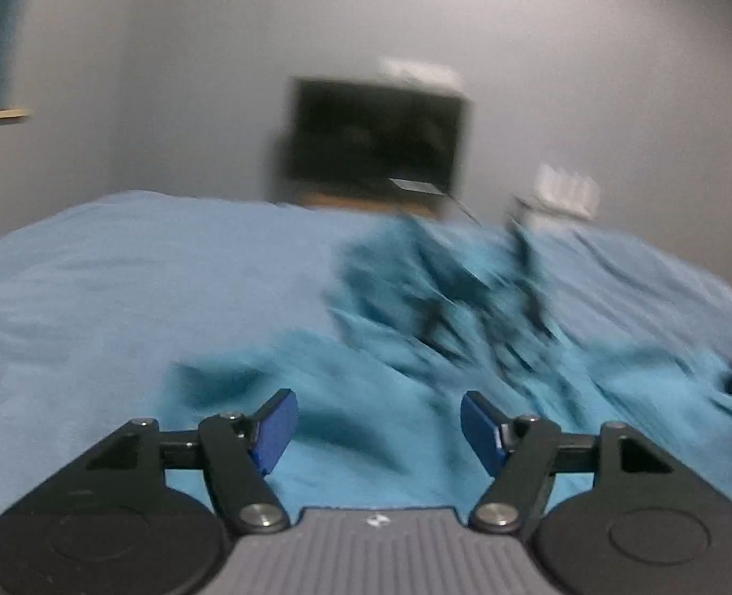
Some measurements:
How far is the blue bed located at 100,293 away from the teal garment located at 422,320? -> 0.38 metres
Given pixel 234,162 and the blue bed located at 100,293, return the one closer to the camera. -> the blue bed located at 100,293
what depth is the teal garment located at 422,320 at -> 0.37 metres
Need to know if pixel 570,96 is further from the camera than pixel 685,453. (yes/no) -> yes
